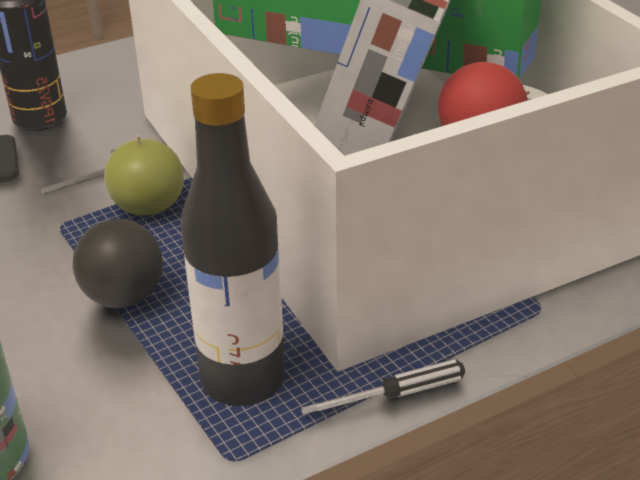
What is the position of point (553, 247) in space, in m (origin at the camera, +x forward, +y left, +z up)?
(0.760, -0.174, -0.006)

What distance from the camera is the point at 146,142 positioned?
33.52 inches

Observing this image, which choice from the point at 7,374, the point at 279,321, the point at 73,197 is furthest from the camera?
the point at 73,197

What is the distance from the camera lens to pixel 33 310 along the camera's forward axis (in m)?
0.781

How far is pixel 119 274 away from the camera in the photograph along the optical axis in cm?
73.7

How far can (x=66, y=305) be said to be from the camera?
0.785 metres

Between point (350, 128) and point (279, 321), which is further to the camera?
point (350, 128)

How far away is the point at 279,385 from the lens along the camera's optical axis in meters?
0.708

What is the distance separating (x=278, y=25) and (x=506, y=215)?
0.291 metres

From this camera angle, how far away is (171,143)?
0.945 m

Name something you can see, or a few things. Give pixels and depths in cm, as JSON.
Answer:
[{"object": "ball", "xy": [117, 263], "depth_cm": 73.6}, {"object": "screwdriver", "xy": [402, 384], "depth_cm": 69.2}]

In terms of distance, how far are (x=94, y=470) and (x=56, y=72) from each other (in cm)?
45.0

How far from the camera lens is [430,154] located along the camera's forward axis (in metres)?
0.647

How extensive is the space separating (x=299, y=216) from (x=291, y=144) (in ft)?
0.177

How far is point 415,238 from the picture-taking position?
0.683 metres

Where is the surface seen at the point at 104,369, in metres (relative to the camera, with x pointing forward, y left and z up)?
(0.730, 0.154, -0.093)

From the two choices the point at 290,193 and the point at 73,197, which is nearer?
the point at 290,193

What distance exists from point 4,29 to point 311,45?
28.0 centimetres
